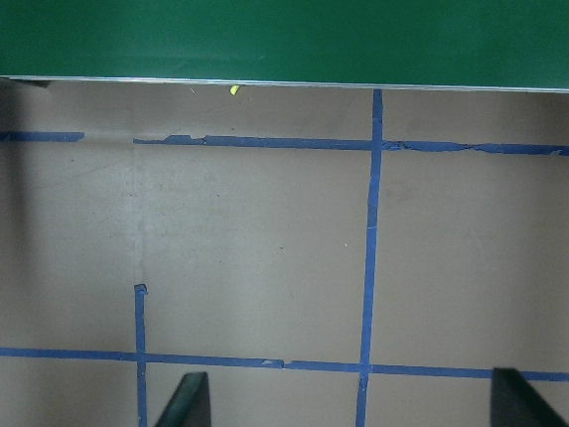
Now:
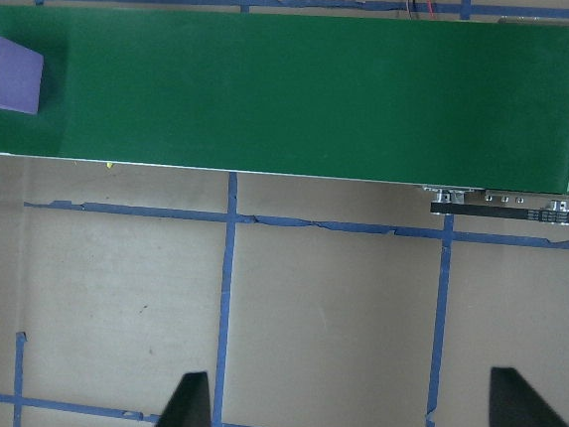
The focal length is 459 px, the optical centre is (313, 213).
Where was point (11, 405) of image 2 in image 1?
[134, 363]
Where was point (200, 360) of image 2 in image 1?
[344, 301]
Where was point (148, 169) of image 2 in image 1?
[279, 93]
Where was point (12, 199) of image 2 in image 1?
[118, 135]
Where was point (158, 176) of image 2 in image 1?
[291, 101]
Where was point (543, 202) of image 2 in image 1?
out of view
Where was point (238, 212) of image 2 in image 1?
[385, 138]
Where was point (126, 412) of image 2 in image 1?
[265, 361]
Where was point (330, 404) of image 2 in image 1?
[486, 338]
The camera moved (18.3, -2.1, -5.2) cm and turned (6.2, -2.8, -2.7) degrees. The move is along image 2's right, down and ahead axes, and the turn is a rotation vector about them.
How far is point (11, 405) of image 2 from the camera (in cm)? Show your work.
Same point in image 1: (134, 363)
Lens distortion: small
With the camera's turn undone = (134, 363) rotated by (-6.2, 2.8, 2.7) degrees = (144, 408)
Shift in x = 144 - 11 = 133 px
Pixels from centre = 144 - 313 = -169 px
Depth = (focal length · move right - pixels from centre · move ahead) / shift = (459 · 18.3 - (-169) · (-5.2)) / 133 = (8399.7 - 878.8) / 133 = 7520.9 / 133 = 56.5 cm
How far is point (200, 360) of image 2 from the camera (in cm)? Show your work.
Same point in image 1: (344, 301)
Lens distortion: small
With the camera's turn undone = (344, 301) rotated by (-6.2, 2.8, 2.7) degrees = (362, 356)
Shift in x = 362 - 200 = 162 px
Pixels from centre = 362 - 313 = 49 px
Depth = (focal length · move right - pixels from centre · move ahead) / shift = (459 · 18.3 - 49 · (-5.2)) / 162 = (8399.7 - (-254.8)) / 162 = 8654.5 / 162 = 53.4 cm
